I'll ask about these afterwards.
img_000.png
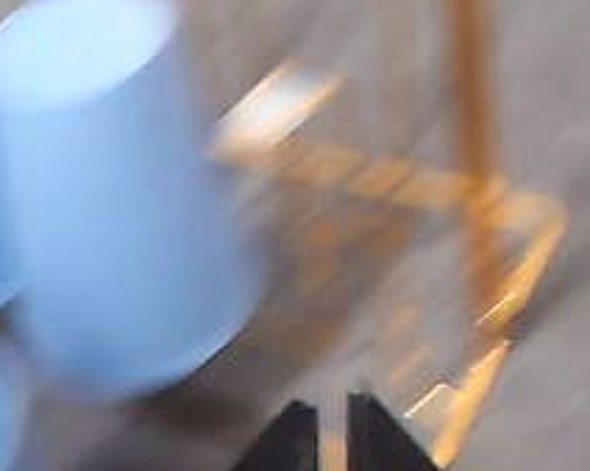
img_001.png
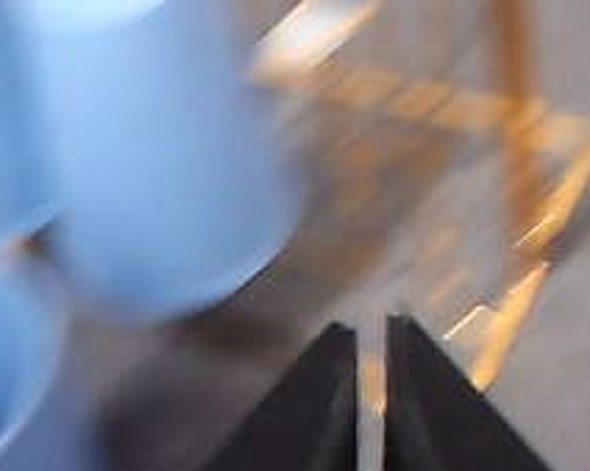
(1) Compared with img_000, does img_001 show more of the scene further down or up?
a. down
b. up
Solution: a.
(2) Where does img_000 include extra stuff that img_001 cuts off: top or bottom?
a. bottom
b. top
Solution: b.
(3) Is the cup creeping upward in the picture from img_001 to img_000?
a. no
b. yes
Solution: a.
